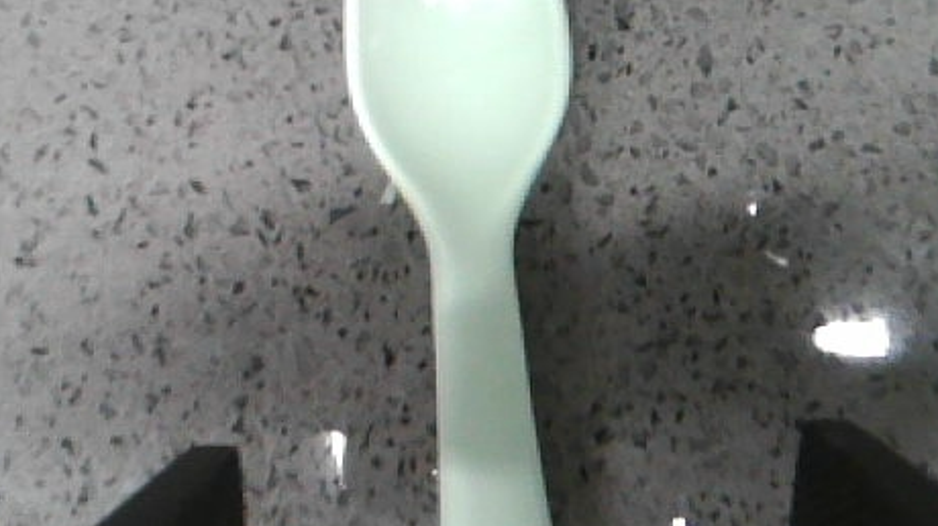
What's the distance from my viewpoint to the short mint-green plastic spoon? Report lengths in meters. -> ~0.146 m
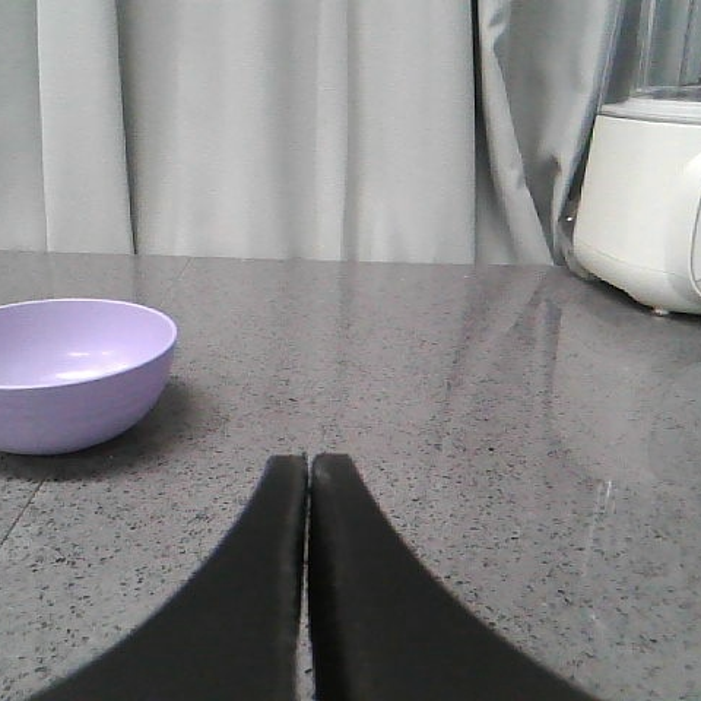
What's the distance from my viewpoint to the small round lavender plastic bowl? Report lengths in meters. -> ~0.443 m
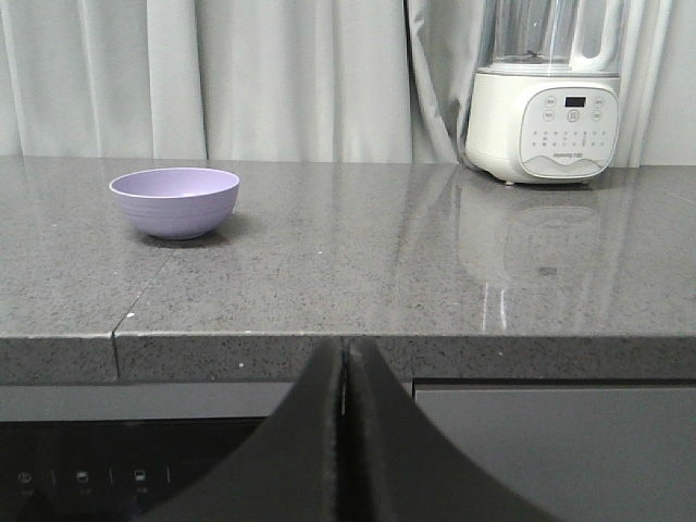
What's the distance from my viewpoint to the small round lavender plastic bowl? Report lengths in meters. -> ~0.532 m
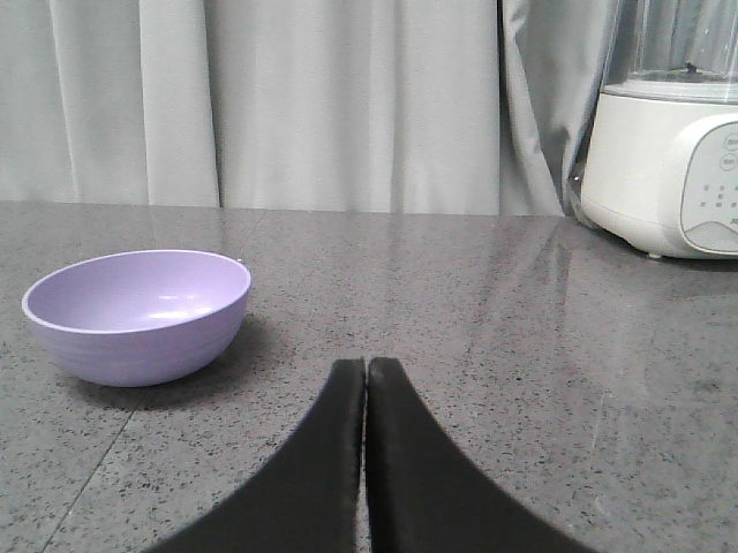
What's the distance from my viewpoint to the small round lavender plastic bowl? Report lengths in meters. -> ~0.409 m
